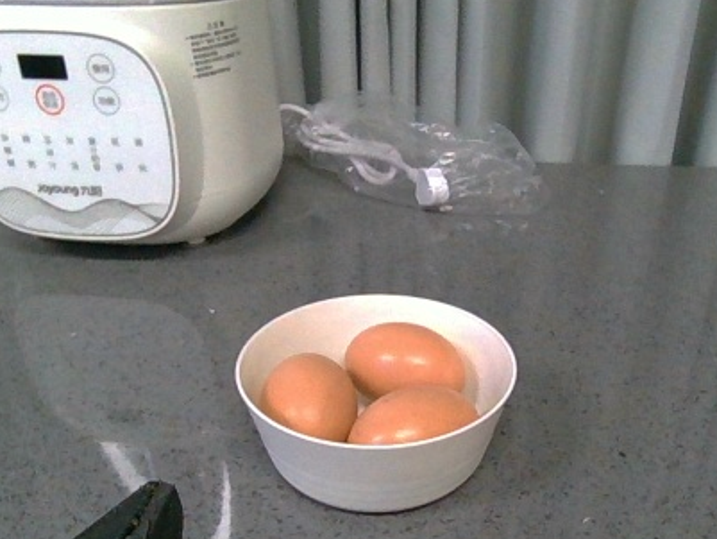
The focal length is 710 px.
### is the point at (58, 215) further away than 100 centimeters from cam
no

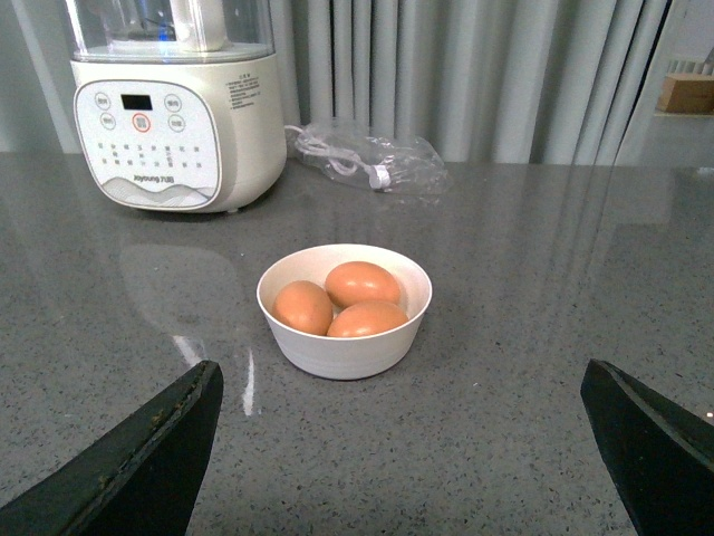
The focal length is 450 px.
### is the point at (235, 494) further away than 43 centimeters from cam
no

